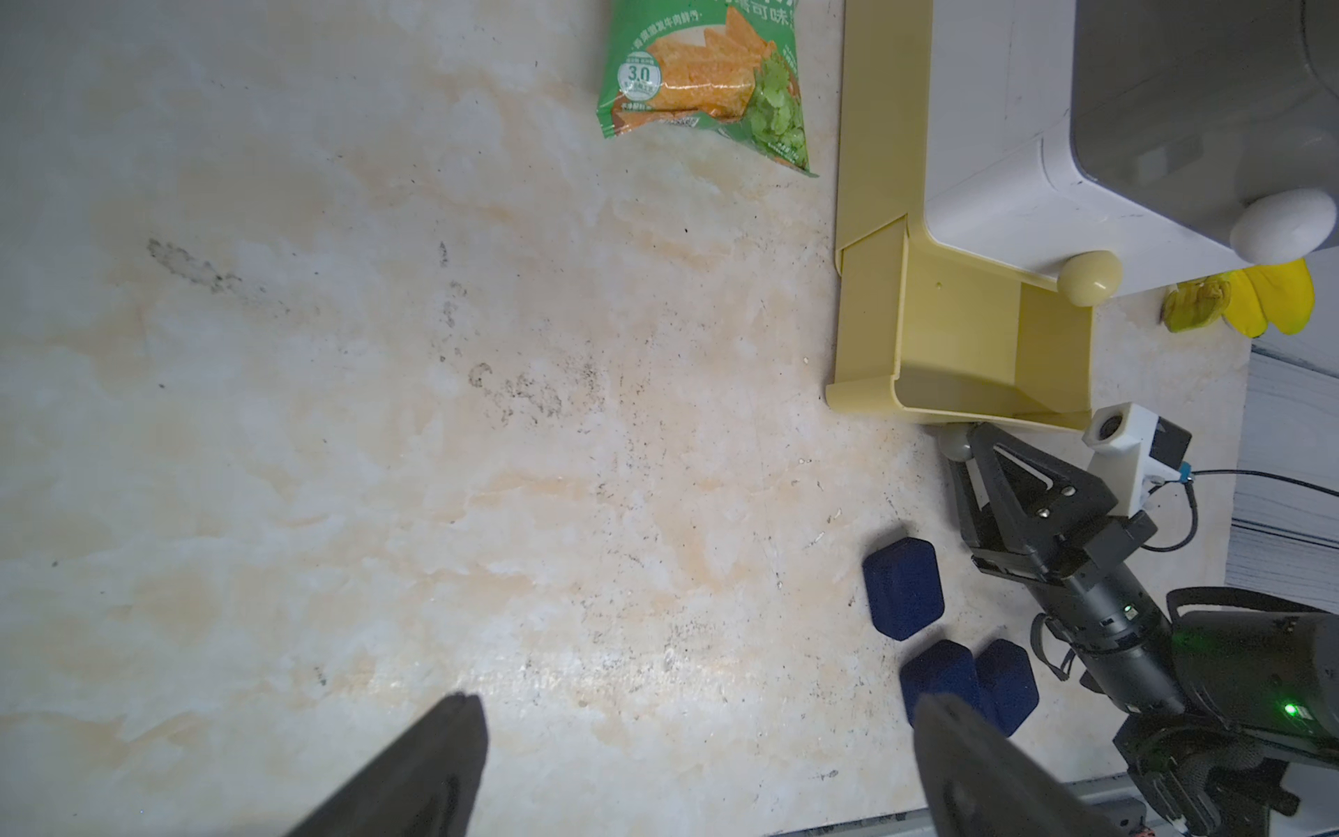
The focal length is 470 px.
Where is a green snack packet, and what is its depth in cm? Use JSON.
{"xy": [699, 68], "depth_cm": 22.7}
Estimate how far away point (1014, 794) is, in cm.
6.5
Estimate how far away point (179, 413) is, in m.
0.193
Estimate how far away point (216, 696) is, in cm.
20.0
